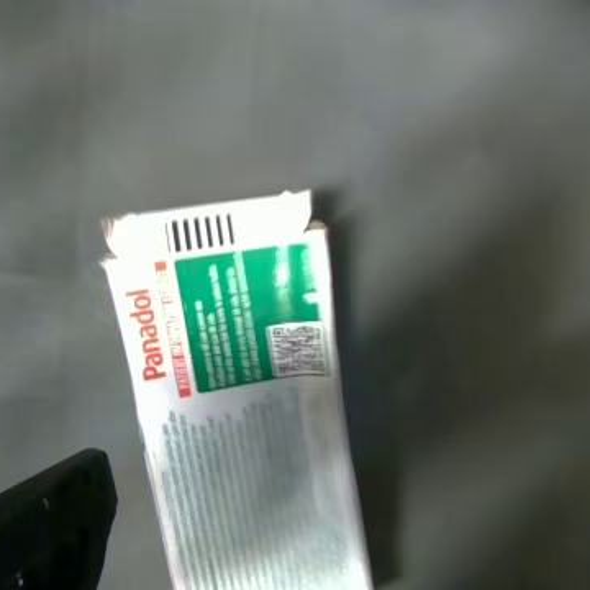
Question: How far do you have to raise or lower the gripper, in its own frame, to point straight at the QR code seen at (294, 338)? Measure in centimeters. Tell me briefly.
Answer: A correction of 0.3 centimeters up.

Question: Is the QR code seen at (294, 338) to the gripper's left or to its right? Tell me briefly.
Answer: Hmm, left.

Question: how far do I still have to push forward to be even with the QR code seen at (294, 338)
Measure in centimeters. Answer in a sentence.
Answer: It's 4.6 centimeters.

